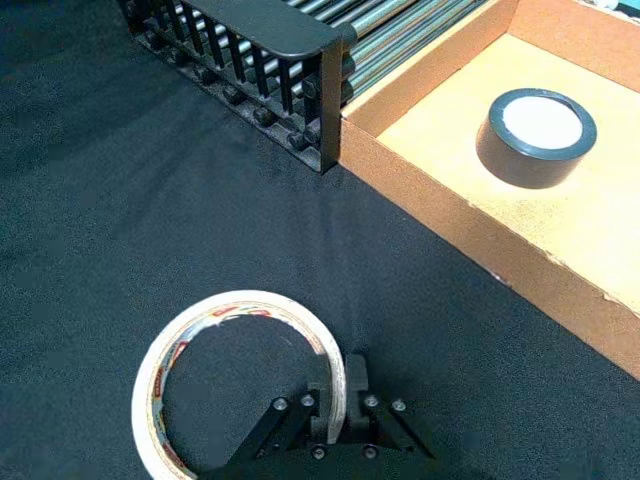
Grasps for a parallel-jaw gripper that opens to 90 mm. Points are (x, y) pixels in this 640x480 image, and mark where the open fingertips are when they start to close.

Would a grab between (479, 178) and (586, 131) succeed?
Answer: Yes

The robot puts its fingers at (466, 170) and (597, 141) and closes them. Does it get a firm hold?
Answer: Yes

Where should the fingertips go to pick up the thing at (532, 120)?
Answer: [[465, 121], [595, 175]]

